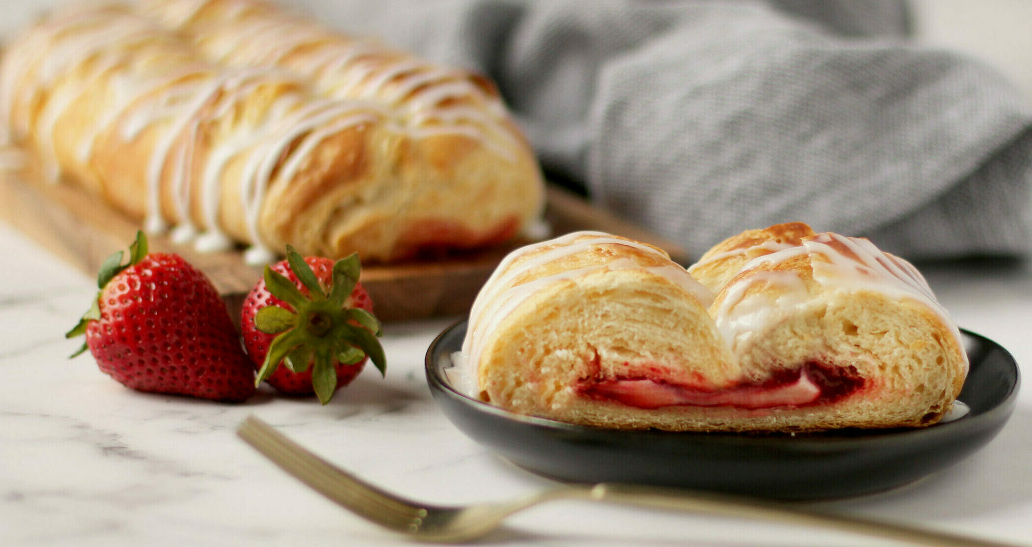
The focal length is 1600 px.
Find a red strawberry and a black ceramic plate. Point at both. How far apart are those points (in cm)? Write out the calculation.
Red strawberry: pixel (163, 329), depth ≈ 41.3 cm
Black ceramic plate: pixel (731, 449), depth ≈ 34.3 cm
Difference across the image ≈ 13.9 cm
Depth difference = 41.3 - 34.3 = 7.0 cm
Straight-line distance = sqrt(difference across the image^2 + depth difference^2) = sqrt(13.9^2 + 7.0^2) = 15.6 cm
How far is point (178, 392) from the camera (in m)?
0.429
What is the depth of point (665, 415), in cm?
36.3
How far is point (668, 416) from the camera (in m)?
0.363
